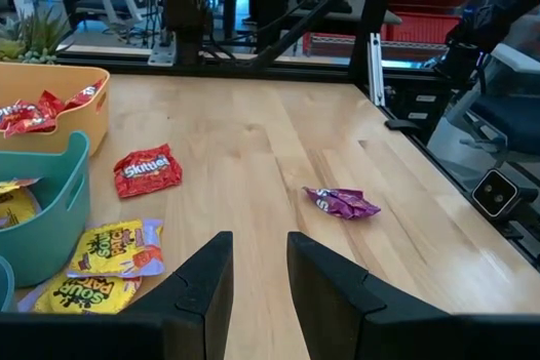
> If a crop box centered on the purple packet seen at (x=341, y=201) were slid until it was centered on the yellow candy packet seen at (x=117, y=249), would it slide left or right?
Left.
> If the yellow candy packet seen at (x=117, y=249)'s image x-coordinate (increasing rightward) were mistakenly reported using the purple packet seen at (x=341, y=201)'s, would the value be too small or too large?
Too large.
